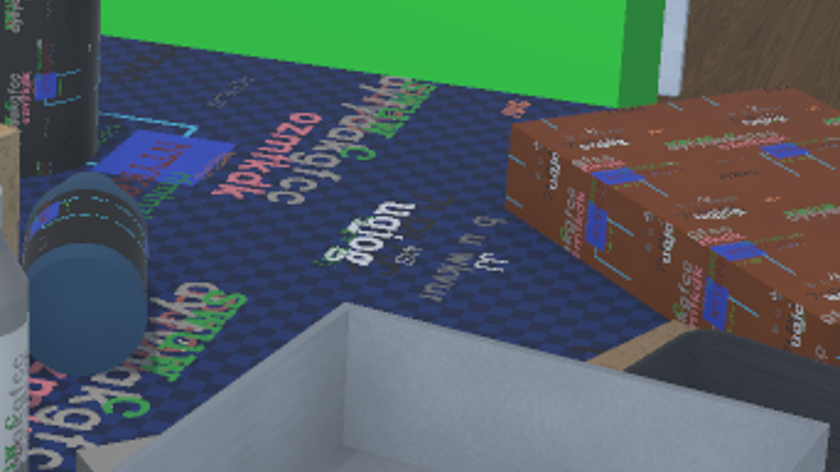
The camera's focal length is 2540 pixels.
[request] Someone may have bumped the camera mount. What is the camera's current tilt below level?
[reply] 22°
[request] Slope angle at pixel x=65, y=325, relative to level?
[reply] 90°
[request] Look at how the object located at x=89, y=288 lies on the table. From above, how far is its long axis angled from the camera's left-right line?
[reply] 84°
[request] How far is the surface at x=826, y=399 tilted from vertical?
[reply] 0°
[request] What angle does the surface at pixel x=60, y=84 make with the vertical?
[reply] 1°
